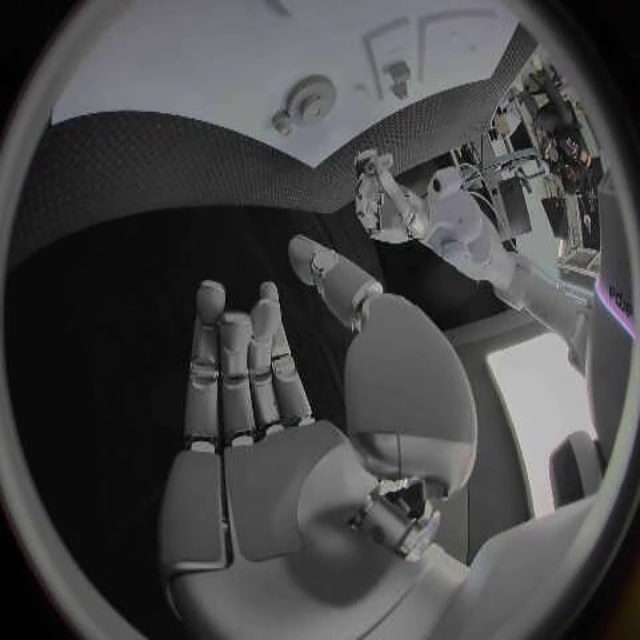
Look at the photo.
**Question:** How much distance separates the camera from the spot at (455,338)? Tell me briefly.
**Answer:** 8.3 ft, roughly.

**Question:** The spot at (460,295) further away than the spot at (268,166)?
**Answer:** yes

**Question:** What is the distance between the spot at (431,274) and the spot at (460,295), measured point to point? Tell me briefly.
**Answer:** Approximately 2.0 ft.

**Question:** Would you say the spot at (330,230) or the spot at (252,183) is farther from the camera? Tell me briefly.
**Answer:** The spot at (330,230), I'd say.

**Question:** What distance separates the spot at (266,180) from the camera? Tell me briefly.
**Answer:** Looks like 0.9 ft.

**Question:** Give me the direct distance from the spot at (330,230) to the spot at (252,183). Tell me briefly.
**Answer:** About 4.5 ft.

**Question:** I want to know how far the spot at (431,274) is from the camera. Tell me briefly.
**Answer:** I'd say 8.4 ft.

